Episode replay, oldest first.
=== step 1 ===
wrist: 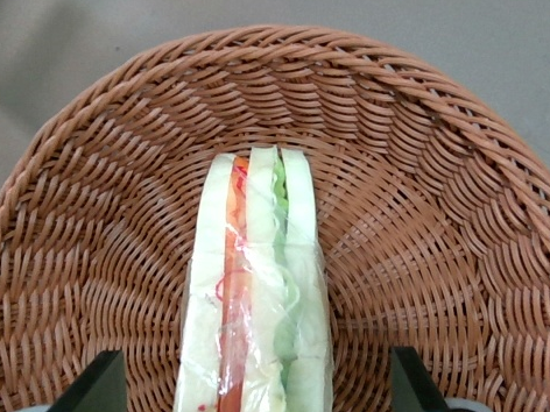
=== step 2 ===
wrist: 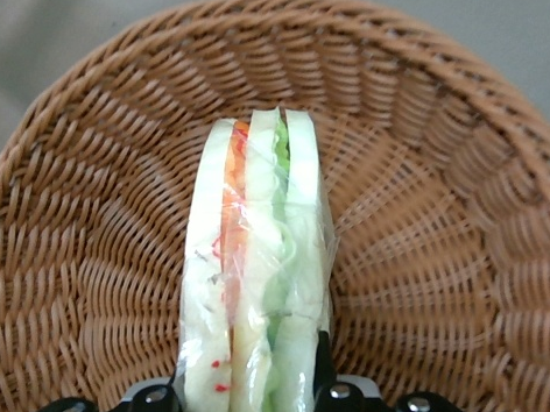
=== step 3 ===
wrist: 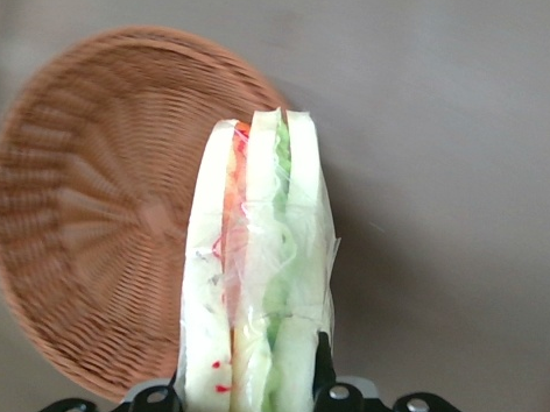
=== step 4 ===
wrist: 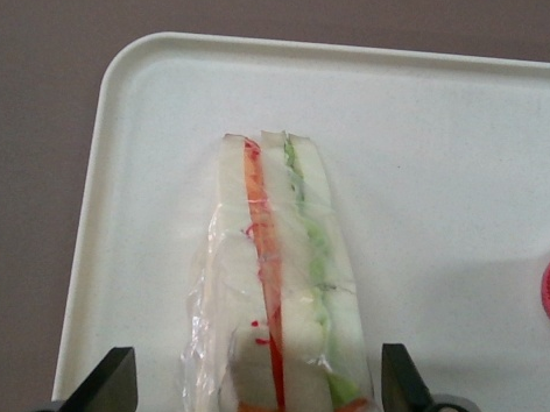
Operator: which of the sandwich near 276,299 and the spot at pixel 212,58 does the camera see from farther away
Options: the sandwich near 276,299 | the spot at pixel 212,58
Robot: the spot at pixel 212,58
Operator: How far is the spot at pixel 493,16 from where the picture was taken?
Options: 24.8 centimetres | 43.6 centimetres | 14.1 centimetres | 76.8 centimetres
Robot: 24.8 centimetres
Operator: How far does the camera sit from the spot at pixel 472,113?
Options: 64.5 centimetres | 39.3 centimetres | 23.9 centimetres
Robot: 23.9 centimetres
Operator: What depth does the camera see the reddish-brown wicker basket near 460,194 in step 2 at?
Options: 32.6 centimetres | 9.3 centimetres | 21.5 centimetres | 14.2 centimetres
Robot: 21.5 centimetres
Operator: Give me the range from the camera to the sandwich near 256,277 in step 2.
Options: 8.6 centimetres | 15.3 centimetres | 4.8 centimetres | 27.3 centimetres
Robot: 15.3 centimetres
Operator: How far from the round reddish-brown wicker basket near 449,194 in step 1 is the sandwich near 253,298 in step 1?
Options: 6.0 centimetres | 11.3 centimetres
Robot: 11.3 centimetres
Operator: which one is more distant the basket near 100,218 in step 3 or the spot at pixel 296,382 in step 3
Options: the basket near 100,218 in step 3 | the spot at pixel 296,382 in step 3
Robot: the basket near 100,218 in step 3
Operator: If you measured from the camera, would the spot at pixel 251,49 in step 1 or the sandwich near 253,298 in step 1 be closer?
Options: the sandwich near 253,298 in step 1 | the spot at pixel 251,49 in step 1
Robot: the sandwich near 253,298 in step 1
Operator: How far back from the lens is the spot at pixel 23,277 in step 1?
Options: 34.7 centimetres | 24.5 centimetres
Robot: 24.5 centimetres
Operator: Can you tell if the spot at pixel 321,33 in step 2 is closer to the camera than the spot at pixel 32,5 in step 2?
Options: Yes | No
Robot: Yes
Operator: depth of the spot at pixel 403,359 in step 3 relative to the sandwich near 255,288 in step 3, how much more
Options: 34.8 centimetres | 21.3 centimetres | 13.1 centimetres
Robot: 21.3 centimetres
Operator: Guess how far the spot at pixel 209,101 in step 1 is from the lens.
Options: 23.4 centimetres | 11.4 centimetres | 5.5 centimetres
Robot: 23.4 centimetres
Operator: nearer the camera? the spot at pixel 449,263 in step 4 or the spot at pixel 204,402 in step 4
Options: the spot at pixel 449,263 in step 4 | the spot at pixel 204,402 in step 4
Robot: the spot at pixel 204,402 in step 4
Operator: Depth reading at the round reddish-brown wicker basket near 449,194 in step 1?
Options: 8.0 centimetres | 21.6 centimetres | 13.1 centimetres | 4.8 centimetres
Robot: 21.6 centimetres
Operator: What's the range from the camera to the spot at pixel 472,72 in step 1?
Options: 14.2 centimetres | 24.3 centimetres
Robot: 24.3 centimetres
